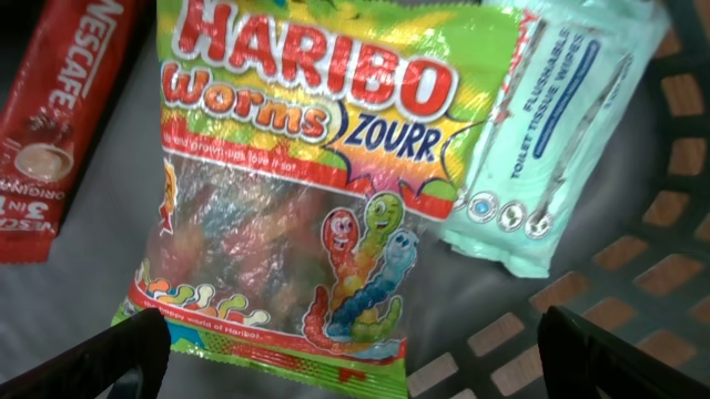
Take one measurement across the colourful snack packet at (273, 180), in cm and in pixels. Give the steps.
True size ~ 11.6 cm
Edge pixels: (164, 166), (451, 205)
Apparent size = sqrt((451 - 164)**2 + (205 - 166)**2) = 290 px
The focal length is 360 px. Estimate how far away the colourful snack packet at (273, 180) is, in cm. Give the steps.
Depth = focal length * true size / apparent size = 360 * 11.6 / 290 = 14.4 cm
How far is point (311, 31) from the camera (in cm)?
13.6
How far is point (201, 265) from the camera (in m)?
0.147
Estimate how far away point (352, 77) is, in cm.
13.8
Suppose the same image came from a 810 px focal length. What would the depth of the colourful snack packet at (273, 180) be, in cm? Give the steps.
Depth = focal length * true size / apparent size = 810 * 11.6 / 290 = 32.4 cm
